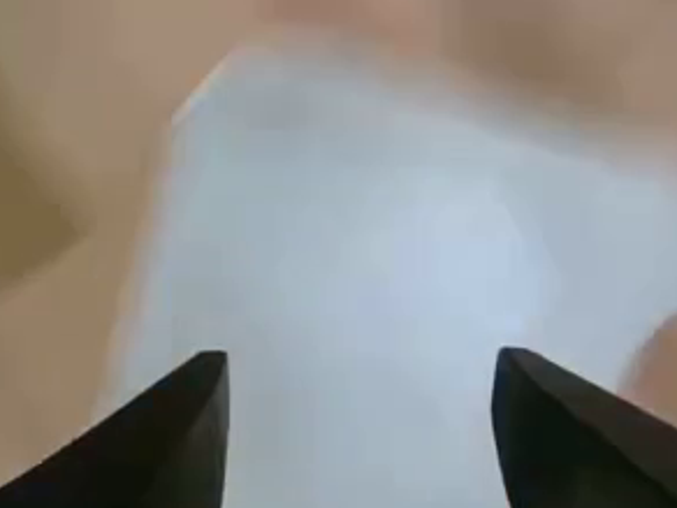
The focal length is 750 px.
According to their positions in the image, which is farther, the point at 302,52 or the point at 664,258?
the point at 664,258

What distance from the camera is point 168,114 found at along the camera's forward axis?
0.803ft

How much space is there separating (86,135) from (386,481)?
0.544 ft

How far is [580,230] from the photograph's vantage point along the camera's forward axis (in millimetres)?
272

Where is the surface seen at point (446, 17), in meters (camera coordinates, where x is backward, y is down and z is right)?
(-0.249, -0.078, 0.035)

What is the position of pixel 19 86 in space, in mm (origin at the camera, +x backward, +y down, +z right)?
(-237, -54, -104)

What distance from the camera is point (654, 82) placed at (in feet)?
0.865

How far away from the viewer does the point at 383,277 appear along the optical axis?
0.267 metres

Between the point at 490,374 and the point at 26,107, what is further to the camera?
the point at 490,374

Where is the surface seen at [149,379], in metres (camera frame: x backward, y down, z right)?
(-0.264, 0.045, -0.068)

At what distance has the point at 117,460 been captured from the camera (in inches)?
2.73

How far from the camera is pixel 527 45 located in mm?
255

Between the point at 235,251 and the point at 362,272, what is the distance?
4.5 centimetres

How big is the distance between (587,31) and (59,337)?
0.686 feet

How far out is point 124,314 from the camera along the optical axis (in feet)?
0.845

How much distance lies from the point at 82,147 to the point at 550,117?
0.521 ft

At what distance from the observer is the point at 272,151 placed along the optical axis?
0.826 feet

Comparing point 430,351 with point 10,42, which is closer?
point 10,42

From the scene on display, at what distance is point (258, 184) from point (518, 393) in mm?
171

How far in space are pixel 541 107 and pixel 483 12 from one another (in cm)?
3.8

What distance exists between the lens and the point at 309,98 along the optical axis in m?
0.250
